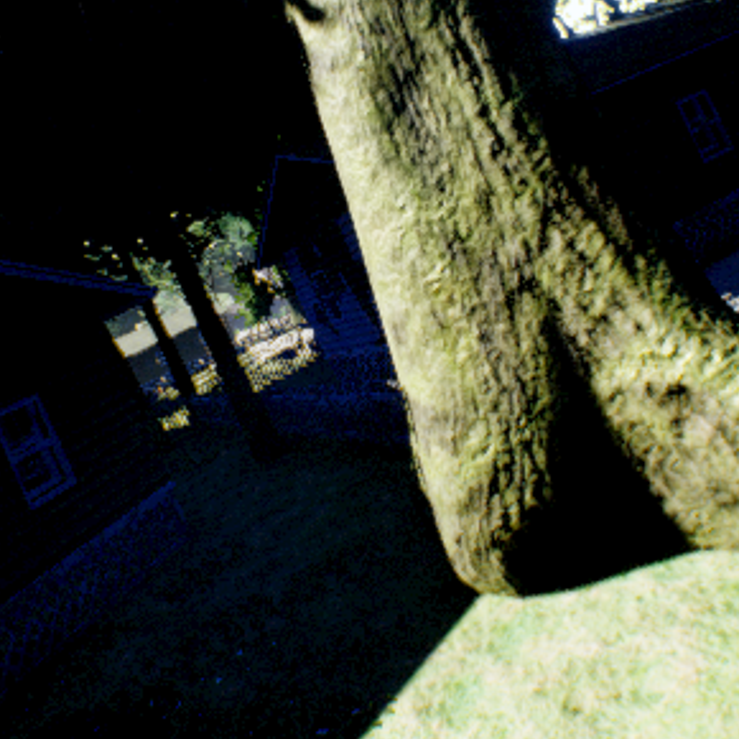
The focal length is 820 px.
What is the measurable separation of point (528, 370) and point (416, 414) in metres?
1.39

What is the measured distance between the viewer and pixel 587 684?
19.9ft

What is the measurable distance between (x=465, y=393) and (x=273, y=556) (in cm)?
578

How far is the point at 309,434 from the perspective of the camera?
19327 mm

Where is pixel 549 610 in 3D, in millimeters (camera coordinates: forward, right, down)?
(7226, 1490, 1934)

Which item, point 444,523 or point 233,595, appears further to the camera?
point 233,595

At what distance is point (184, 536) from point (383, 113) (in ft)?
34.4

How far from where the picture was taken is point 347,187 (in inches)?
312

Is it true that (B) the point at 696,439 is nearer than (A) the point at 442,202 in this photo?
Yes

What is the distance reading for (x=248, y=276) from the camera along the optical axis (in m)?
58.6

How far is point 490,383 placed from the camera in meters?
7.27

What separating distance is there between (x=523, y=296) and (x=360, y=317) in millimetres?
14746

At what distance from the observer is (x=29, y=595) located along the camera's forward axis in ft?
40.2

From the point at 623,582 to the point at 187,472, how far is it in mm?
17790

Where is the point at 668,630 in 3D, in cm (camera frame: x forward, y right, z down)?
(619, 212, 179)

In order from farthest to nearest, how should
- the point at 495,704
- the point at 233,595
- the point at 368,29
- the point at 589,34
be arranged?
the point at 589,34, the point at 233,595, the point at 368,29, the point at 495,704

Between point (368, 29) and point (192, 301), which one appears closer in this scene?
point (368, 29)

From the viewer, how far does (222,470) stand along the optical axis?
21.1 meters

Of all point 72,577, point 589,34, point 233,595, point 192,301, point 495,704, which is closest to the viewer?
point 495,704

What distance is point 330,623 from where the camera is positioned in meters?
9.08

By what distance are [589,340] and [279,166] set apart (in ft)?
49.7

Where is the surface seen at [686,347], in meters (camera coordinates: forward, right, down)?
(6.38, 2.45, -0.20)

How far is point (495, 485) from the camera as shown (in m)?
7.40
